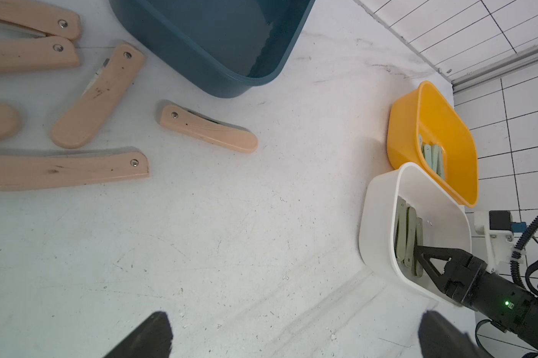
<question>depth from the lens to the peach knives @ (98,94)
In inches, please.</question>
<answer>8.0 inches</answer>
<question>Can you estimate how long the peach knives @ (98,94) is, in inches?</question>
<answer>3.9 inches</answer>
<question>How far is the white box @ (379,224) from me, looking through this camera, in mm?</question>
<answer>350 millimeters</answer>
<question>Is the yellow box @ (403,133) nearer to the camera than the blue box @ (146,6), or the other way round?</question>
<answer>the blue box</answer>
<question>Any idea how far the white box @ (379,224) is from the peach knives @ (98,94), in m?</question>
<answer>0.334 meters</answer>
